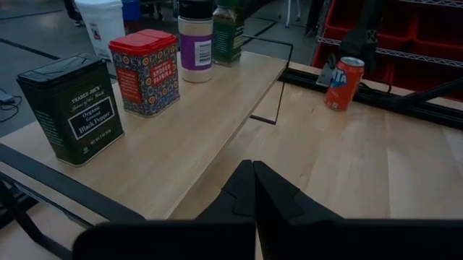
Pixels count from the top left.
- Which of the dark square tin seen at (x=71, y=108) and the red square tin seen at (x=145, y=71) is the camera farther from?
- It's the red square tin.
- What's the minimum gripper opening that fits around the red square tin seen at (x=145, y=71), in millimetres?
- I'd estimate 68 mm.
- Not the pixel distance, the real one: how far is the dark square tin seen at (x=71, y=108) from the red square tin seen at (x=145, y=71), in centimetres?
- That's roughly 8.2 cm.
